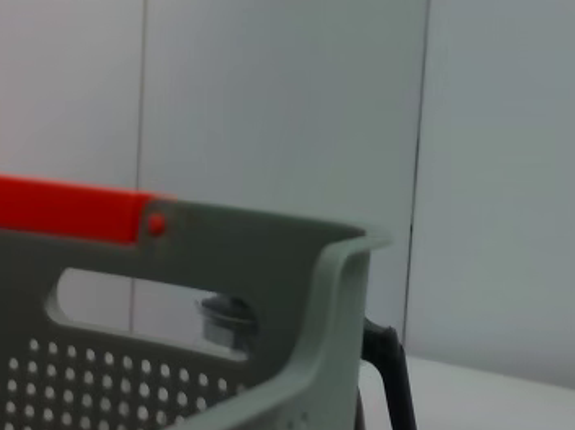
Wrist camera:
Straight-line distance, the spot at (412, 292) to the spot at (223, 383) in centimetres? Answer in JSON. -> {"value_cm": 59.2}
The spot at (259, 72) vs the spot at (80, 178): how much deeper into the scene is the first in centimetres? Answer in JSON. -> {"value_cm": 14.6}
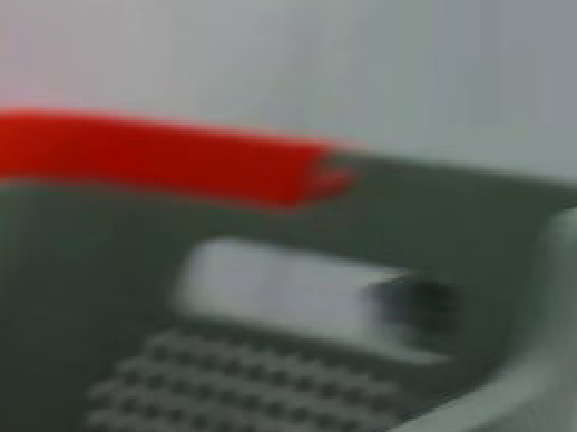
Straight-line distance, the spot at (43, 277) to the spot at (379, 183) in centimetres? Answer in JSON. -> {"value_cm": 13.6}
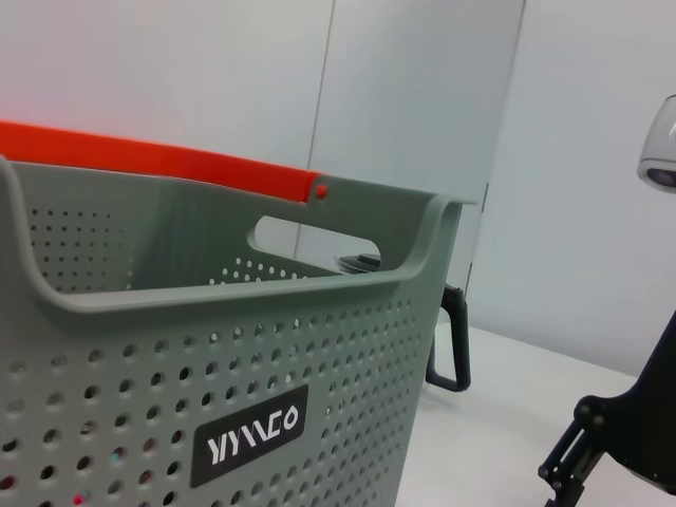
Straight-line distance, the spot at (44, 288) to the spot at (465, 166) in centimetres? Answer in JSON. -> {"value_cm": 80.6}
